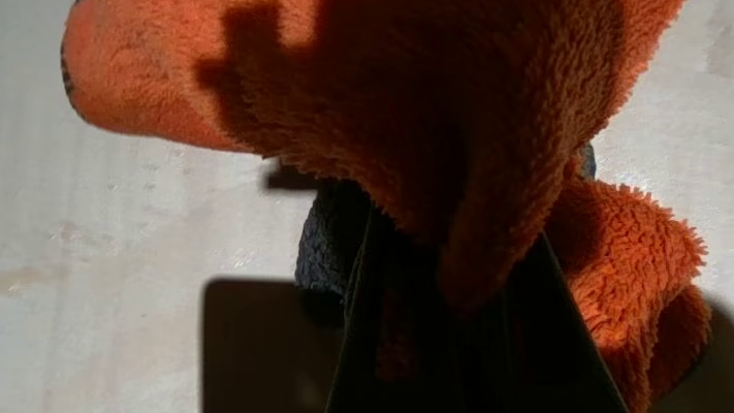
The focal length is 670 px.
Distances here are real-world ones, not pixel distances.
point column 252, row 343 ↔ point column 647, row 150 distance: 10.2 cm
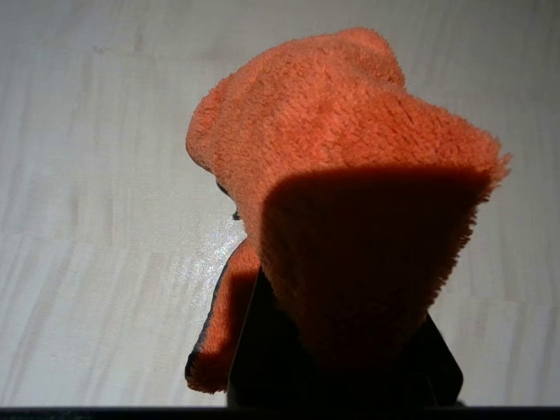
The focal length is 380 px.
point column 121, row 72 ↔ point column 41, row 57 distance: 5.9 cm
